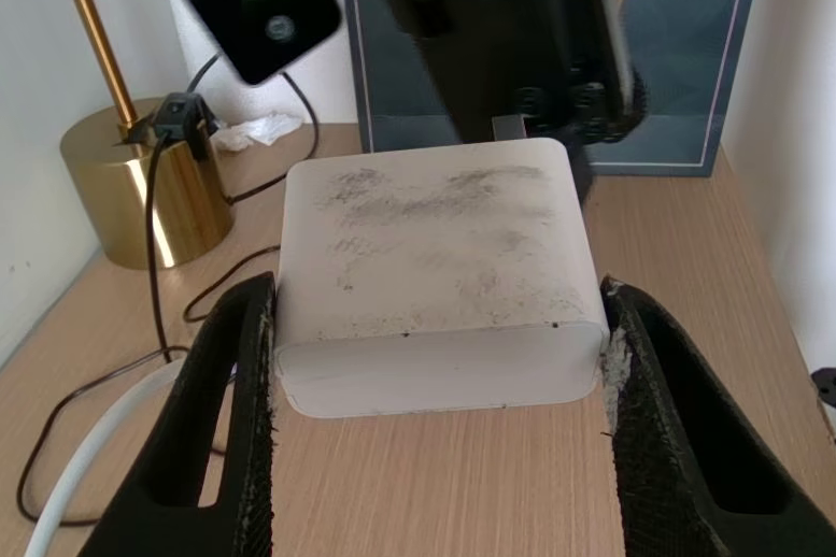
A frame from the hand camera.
Weighing the desk against the adapter for camera distance, the nearer is the adapter.
The true width of the adapter is 56 mm.
The direct distance between the adapter and the desk works out to 296 mm.
